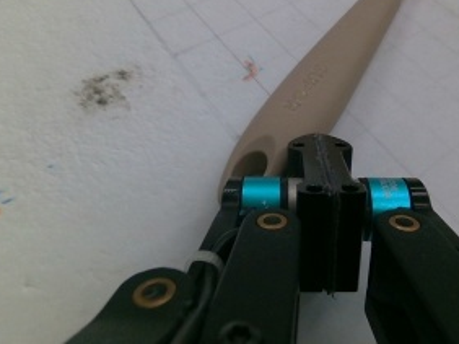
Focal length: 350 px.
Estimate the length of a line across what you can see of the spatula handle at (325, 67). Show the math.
Real size ≈ 2.1 cm
Endpoints: (308, 53), (352, 91)
Size in pixels = √((352 − 308)² + (91 − 53)²) = 58 px
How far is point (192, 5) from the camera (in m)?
0.160
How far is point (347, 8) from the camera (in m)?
0.164
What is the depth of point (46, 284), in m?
0.097
